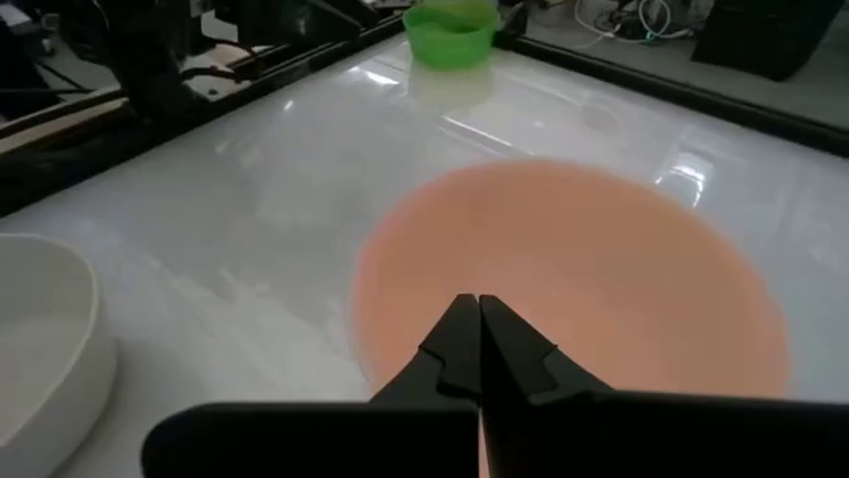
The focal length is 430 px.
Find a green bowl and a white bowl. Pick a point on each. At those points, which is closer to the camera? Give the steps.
Green bowl: at (443, 47), depth ≈ 58.4 cm
White bowl: at (57, 347), depth ≈ 30.6 cm
Compare the depths: 30.6 < 58.4
Answer: white bowl
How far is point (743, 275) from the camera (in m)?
0.202
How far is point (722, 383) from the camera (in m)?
0.186
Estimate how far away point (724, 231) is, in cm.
36.3
